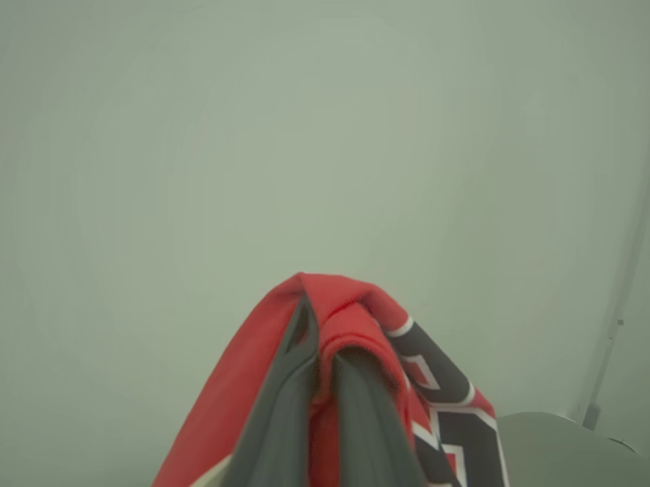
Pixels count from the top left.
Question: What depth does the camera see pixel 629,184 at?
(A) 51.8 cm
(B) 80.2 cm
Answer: B

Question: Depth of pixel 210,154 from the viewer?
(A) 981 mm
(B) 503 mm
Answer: B

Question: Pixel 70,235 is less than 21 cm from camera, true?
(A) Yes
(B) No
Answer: B

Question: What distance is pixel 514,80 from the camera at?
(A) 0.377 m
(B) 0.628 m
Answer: B

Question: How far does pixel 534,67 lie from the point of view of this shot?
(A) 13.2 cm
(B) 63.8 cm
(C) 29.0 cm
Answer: B

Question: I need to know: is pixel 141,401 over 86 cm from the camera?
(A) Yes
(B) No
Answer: B

